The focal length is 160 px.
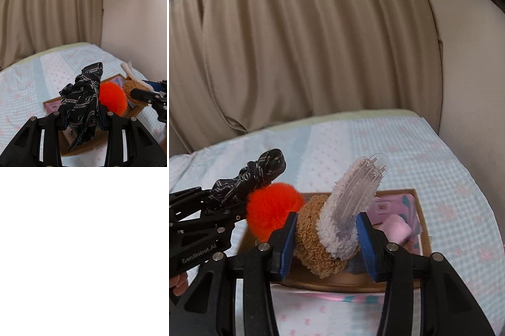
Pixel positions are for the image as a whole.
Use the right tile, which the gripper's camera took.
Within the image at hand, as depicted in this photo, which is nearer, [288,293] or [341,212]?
[341,212]

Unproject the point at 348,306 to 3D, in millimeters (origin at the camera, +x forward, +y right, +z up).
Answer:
(199, 25, -242)

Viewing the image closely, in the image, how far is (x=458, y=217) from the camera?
0.285 m

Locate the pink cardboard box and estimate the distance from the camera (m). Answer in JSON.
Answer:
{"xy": [422, 219], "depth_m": 0.211}

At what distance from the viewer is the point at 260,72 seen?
0.719m

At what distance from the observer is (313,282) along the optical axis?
6.78 inches

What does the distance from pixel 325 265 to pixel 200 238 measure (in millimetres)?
102

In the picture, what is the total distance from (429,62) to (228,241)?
38.69 inches

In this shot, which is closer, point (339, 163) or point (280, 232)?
point (280, 232)

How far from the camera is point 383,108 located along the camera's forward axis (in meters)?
0.889

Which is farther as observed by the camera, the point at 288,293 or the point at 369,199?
the point at 288,293

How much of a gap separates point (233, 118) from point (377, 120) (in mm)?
857

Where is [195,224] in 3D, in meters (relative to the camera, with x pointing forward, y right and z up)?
(0.086, -0.116, -0.045)

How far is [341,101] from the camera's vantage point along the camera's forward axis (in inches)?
34.30

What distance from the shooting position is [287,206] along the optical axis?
0.469ft

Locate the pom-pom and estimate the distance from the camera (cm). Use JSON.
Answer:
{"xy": [272, 209], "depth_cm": 13.7}

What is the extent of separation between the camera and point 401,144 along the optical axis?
0.533 metres

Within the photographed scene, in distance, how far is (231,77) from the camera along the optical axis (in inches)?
26.20

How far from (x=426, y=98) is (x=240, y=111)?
3.591ft
